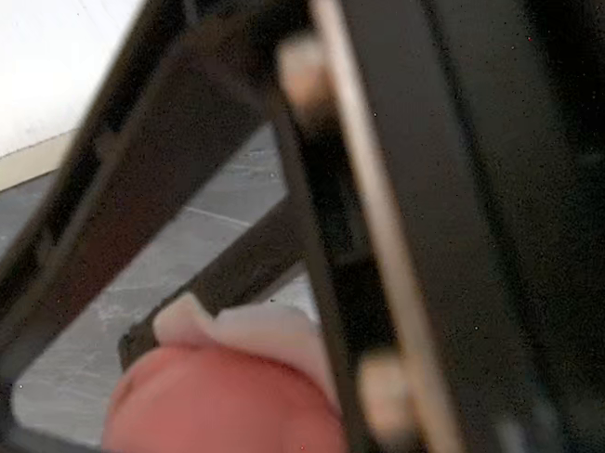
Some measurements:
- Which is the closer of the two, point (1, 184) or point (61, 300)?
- Point (61, 300)
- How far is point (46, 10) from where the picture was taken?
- 26.3cm
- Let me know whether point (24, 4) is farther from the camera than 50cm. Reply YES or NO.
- NO
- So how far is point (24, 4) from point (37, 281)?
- 23.9cm
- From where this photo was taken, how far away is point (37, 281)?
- 6.5cm
